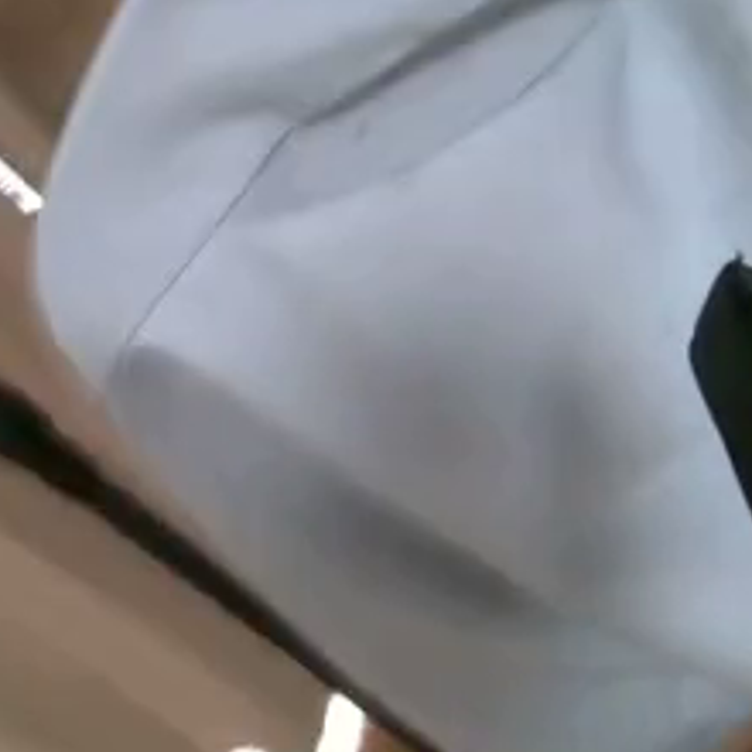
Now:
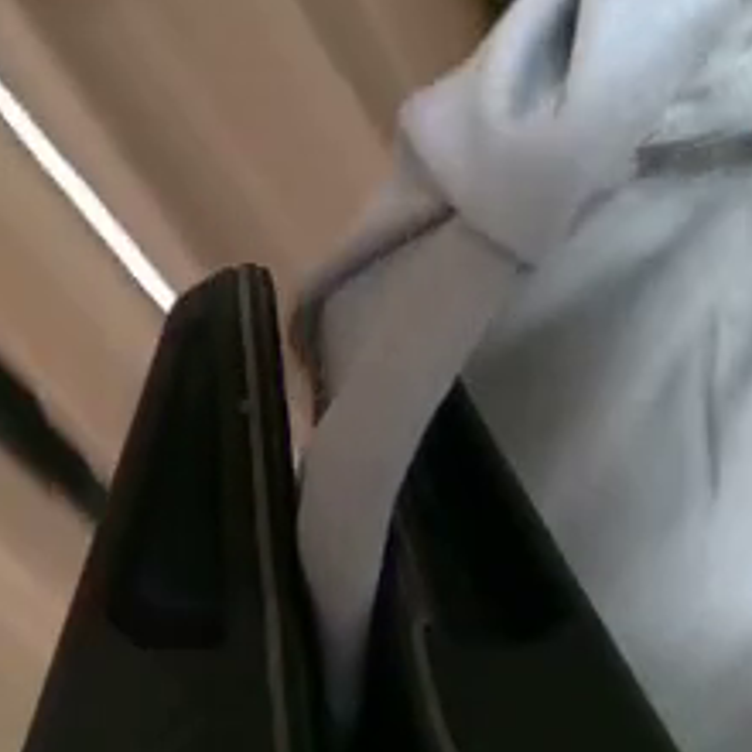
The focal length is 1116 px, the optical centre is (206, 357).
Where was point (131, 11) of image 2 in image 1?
[93, 67]
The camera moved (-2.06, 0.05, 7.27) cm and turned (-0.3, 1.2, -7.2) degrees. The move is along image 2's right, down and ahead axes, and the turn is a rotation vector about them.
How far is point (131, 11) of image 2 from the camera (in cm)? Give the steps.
In image 1: (93, 67)
Lens distortion: small
With the camera's turn undone = (93, 67) rotated by (0.3, -1.2, 7.2) degrees = (107, 47)
Parallax in y = 47 − 11 = 36 px
Pixels from centre = 47 − 357 = -310 px
Depth = (focal length × move down − pixels from centre × move ahead) ÷ parallax = (1116 × 0.05 − (-310) × 7.27) ÷ 36 = (55.8 − (-2253.7)) ÷ 36 = 2309.5 ÷ 36 = 64.2 cm
